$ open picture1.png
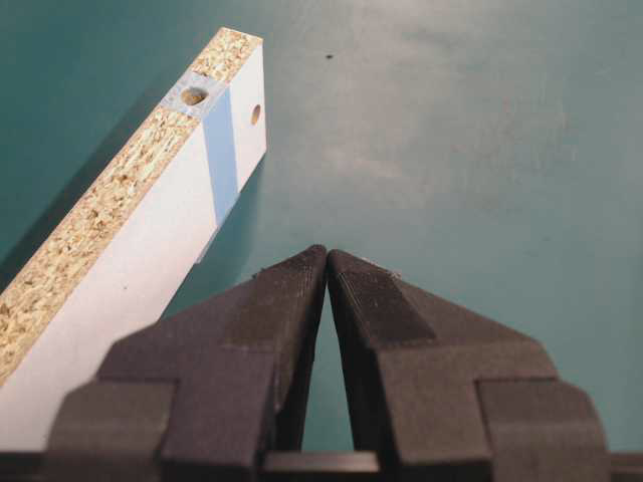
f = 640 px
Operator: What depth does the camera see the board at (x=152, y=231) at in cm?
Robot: That's 20.2 centimetres.
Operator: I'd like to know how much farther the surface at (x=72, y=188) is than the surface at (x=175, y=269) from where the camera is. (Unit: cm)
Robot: The surface at (x=72, y=188) is farther by 3.5 centimetres.
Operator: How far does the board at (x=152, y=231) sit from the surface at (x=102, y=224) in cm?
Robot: Approximately 2.1 centimetres.
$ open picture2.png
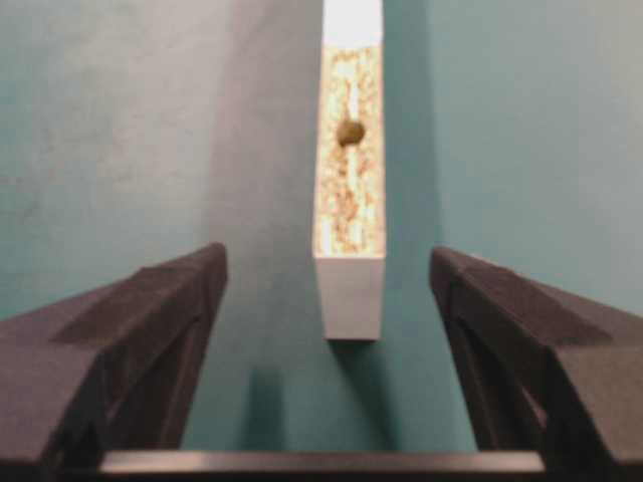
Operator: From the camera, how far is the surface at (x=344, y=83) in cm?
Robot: Roughly 18.9 centimetres from the viewpoint.
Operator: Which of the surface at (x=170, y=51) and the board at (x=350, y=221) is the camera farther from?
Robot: I'd go with the surface at (x=170, y=51).
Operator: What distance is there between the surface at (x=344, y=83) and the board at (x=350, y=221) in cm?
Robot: My estimate is 4.7 centimetres.
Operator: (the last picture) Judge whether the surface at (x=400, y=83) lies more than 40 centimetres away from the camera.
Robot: No
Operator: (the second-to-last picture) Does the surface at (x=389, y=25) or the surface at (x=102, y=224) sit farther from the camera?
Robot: That would be the surface at (x=389, y=25).
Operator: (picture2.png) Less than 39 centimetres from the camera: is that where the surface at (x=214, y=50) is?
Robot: Yes
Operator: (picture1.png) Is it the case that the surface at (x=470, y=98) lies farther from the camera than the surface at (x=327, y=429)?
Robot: Yes
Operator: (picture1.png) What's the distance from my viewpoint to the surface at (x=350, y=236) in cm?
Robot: Roughly 25.5 centimetres from the viewpoint.
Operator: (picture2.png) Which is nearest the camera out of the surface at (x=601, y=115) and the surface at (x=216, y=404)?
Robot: The surface at (x=216, y=404), I think.
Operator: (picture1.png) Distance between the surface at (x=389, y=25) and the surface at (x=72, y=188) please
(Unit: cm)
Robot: Around 18.0 centimetres, point to point.
